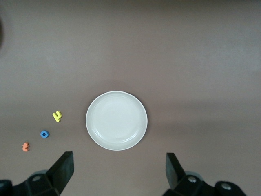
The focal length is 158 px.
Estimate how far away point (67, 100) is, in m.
0.525
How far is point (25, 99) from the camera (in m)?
0.525
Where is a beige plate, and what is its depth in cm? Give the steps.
Position in the image: (117, 120)
Opposite edges: (85, 120), (147, 120)
Apparent span = 147 - 85 = 62 px
Physical span ≈ 20.0 cm
Distance = focal length · physical span / apparent span = 158 · 20.0 / 62 = 51.0 cm
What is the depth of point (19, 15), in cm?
48.6
